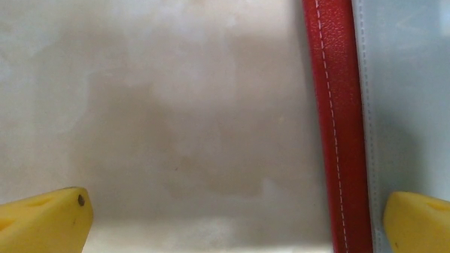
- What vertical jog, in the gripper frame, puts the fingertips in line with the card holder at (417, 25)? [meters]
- Move the gripper 0.053 meters up.
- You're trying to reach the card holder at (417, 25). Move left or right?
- Right for the card holder at (417, 25).
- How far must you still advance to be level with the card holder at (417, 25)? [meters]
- 0.017 meters along the approach axis.
